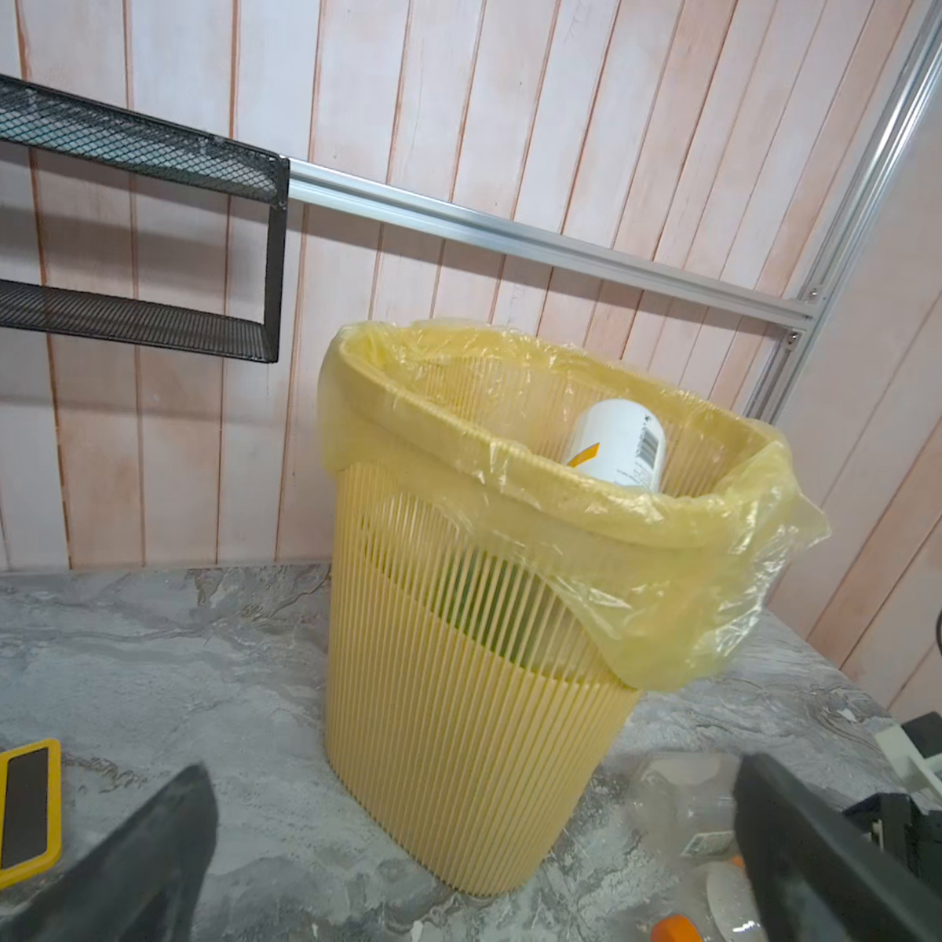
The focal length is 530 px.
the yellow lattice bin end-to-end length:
36.0 centimeters.
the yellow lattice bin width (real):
21.6 centimeters.
